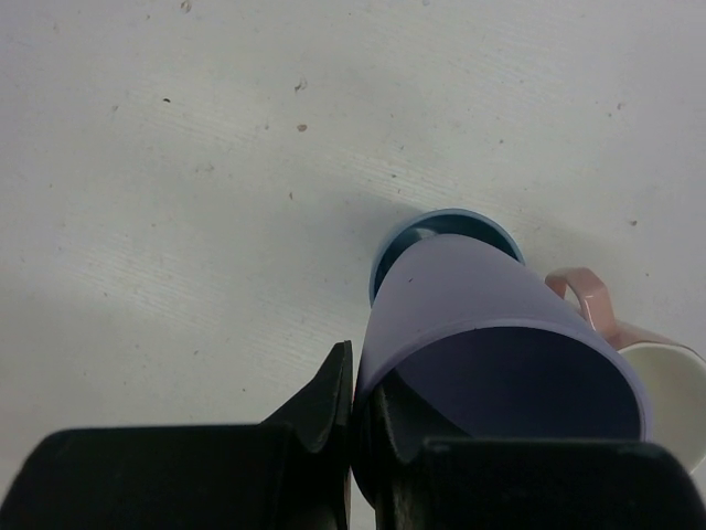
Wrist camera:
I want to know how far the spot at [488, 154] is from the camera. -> Approximately 302 mm.
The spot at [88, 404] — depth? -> That's 332 mm.
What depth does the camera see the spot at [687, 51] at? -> Depth: 292 mm.
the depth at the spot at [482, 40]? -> Estimated at 287 mm.
